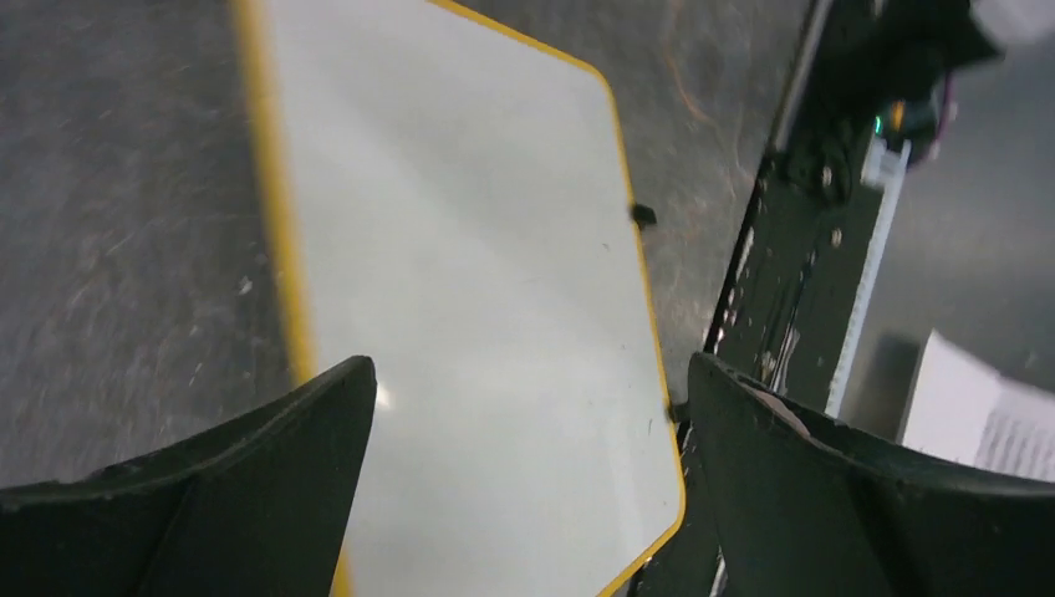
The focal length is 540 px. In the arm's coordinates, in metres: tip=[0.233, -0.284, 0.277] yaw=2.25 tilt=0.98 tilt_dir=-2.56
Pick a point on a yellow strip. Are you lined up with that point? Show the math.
Yellow strip: at (635, 566)
Spot straight below the gripper: (496, 360)
Gap right in the picture ≈ 0.093 m
Gap up in the picture ≈ -0.133 m
Picture right, in the arm's axes = (cos(yaw), sin(yaw)) = (cos(2.25), sin(2.25)) = (-0.628, 0.778)
Picture up, in the arm's axes = (-sin(yaw), cos(yaw)) = (-0.778, -0.628)
Move = gap right * picture right + gap up * picture up = 0.093 * (-0.628, 0.778) + (-0.133) * (-0.778, -0.628) = (0.045, 0.156) m
Goal = tip + move = (0.233, -0.284) + (0.045, 0.156) = (0.278, -0.128) m
Length of the move = sqrt(0.045^2 + 0.156^2) = 0.162 m
Lined up (within 0.02 m)? 0.162 >= 0.02, so no
